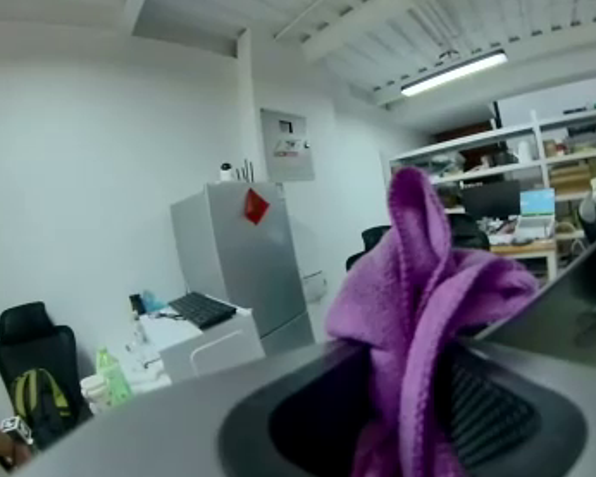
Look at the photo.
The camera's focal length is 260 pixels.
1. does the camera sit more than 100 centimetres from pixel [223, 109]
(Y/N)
Y.
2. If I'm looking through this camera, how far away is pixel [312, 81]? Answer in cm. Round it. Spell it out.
Two hundred four centimetres.
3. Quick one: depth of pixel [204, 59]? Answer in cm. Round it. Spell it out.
One hundred sixty-seven centimetres.
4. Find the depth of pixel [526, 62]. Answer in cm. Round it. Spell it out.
One hundred sixty-two centimetres.
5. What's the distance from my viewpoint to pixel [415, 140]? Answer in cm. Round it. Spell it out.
Three hundred forty-two centimetres.
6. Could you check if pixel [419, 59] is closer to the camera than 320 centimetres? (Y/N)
Y.
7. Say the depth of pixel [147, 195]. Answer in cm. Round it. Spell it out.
One hundred fifty-one centimetres.
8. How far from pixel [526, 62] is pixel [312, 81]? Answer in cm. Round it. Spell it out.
Two hundred twenty-eight centimetres.
